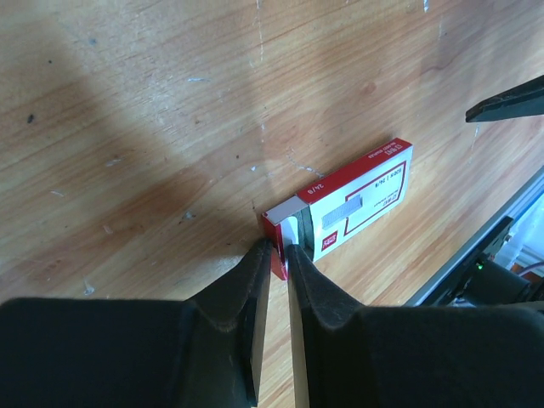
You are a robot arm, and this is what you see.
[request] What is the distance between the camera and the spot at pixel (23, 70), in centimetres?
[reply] 7.1
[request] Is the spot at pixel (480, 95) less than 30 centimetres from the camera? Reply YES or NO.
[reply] YES
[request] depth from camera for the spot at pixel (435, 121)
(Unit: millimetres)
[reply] 197
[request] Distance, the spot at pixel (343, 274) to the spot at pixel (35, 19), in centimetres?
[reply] 19.6
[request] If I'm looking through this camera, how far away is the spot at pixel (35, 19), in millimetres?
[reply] 68
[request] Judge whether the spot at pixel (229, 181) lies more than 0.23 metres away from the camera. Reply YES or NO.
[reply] NO
